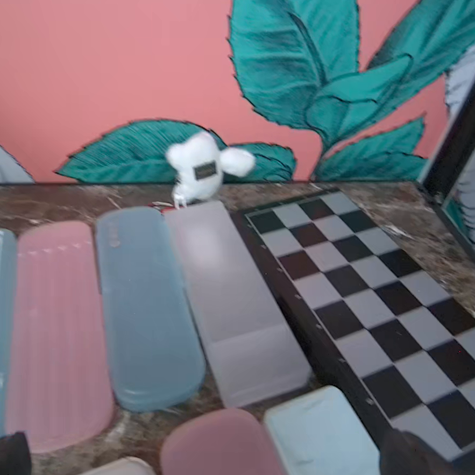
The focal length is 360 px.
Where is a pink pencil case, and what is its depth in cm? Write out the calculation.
Position in the image: (58, 389)
Opposite edges: (12, 341), (104, 331)
Span in the image = √((104 − 12)² + (341 − 331)²) = 93 px
True span ≈ 7.3 cm
Depth = focal length × true span ÷ span in the image = 360 × 7.3 ÷ 93 = 28.3 cm
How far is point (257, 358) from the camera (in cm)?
28.6
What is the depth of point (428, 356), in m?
0.286
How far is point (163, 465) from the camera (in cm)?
23.8
